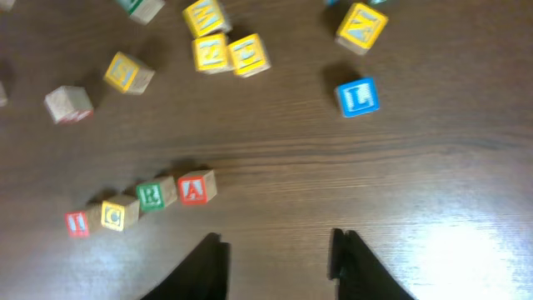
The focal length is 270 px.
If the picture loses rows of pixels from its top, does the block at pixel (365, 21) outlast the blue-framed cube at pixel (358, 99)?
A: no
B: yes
A: no
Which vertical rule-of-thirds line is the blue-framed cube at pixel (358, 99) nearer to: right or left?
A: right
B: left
A: right
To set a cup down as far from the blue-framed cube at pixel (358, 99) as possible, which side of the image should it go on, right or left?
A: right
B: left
B: left
